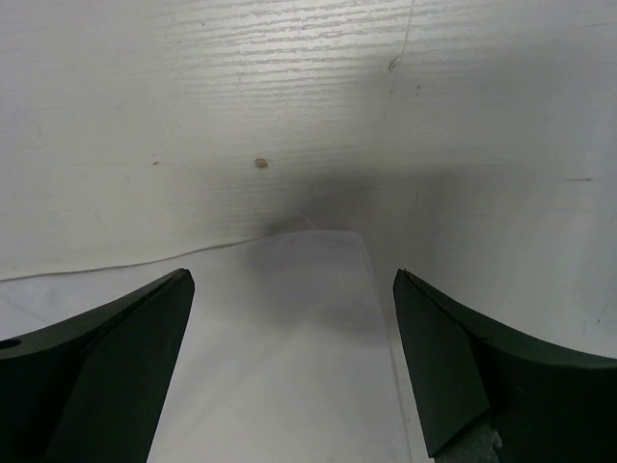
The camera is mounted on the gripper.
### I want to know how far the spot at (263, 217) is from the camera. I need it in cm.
19.4

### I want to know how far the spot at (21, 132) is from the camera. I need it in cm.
19.4

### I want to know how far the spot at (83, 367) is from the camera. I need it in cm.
7.8

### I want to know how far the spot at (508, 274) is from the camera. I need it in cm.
18.7

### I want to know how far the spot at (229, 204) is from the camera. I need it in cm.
19.4

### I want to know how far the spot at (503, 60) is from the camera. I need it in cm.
15.0

